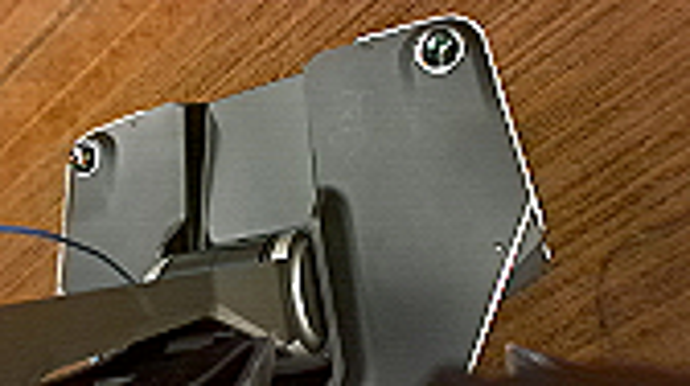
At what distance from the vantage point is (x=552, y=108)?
584mm

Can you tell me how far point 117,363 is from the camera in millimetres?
250

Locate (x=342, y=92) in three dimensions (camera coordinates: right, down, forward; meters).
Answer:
(-0.001, -0.126, 0.465)

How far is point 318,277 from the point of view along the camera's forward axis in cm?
37.5

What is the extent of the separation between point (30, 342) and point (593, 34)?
0.681m

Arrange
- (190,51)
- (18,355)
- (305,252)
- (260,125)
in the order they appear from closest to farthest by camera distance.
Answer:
(18,355) < (305,252) < (260,125) < (190,51)

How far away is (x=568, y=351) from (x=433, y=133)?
1.491 feet

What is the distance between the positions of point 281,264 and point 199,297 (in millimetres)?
98

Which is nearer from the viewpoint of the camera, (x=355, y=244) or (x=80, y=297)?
(x=80, y=297)

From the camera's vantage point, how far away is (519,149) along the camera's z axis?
390mm

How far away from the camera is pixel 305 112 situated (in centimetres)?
51.0

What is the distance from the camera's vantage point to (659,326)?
0.575m

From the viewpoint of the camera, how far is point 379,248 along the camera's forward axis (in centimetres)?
41.6

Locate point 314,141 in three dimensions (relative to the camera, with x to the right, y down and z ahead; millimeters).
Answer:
(-37, -64, 463)

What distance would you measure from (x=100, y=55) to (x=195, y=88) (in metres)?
0.325

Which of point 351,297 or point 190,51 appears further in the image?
point 190,51

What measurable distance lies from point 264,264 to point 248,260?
0.031 metres

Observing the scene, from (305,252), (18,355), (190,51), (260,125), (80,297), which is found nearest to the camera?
(18,355)

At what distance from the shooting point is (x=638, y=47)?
52.8 cm

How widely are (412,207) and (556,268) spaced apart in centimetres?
35.5

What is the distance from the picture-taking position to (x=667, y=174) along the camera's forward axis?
0.540 m

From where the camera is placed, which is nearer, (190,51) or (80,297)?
(80,297)

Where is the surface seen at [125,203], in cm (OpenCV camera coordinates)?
(-31.7, 1.5, 53.7)
